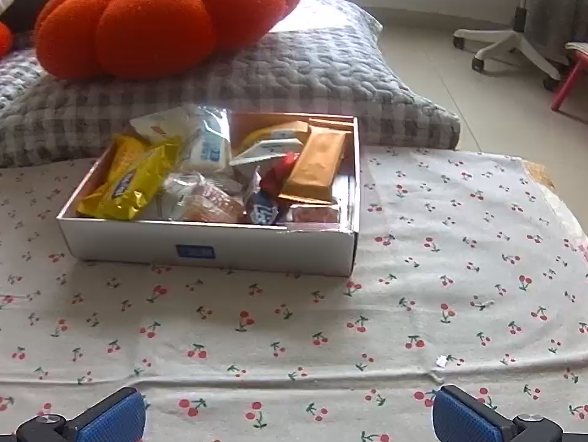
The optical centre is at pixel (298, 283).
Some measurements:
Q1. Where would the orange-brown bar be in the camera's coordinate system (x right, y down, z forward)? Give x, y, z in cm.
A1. 2.2, -9.3, 35.8

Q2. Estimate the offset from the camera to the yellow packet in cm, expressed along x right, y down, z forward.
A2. -13.2, -8.6, 35.7

